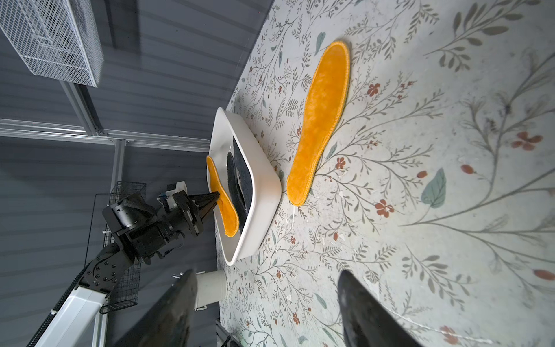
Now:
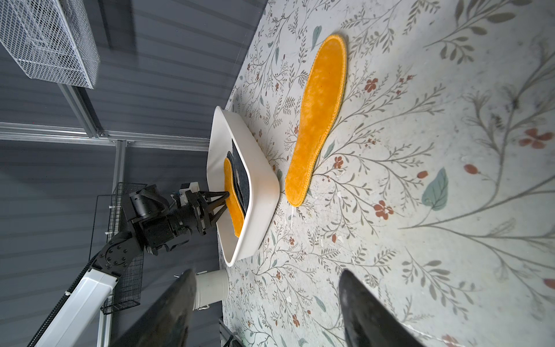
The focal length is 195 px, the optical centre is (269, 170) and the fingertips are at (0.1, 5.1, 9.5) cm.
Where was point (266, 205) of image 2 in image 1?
[268, 205]
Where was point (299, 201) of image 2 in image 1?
[301, 200]
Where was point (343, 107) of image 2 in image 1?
[346, 110]
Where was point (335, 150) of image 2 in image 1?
[338, 151]
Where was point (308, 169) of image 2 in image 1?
[310, 170]
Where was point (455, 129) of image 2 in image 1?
[453, 131]
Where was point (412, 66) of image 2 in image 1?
[413, 73]
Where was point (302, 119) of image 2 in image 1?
[305, 121]
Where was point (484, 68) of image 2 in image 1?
[480, 76]
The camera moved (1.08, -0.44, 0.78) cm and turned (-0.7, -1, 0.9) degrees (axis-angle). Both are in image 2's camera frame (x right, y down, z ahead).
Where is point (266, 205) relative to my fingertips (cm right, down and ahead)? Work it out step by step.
Match in image 1: (268, 205)
Lens distortion: small
Without the rotation = (268, 205) rotated by (0.7, 1, -0.9) degrees = (272, 203)
Disparity in x = 272 - 266 = 6 px, too small to triangulate
Depth ≈ 35.8 cm
Right of the camera ≈ -0.4 cm
Down from the camera ≈ 6.0 cm
From the fingertips = (right, down, depth) - fingertips = (-0.4, 6.0, 35.8) - (0.1, 5.1, 9.5) = (-0.5, 0.9, 26.3) cm
Between the fingers? no
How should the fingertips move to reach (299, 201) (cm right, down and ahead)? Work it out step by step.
Match in image 1: (301, 200)
Lens distortion: small
Without the rotation = (301, 200) rotated by (0.7, 1, -0.9) degrees = (305, 197)
Disparity in x = 305 - 299 = 6 px, too small to triangulate
Depth ≈ 32.0 cm
Right of the camera ≈ 5.0 cm
Down from the camera ≈ 4.7 cm
From the fingertips = (right, down, depth) - fingertips = (5.0, 4.7, 32.0) - (0.1, 5.1, 9.5) = (4.9, -0.4, 22.5) cm
Between the fingers? no
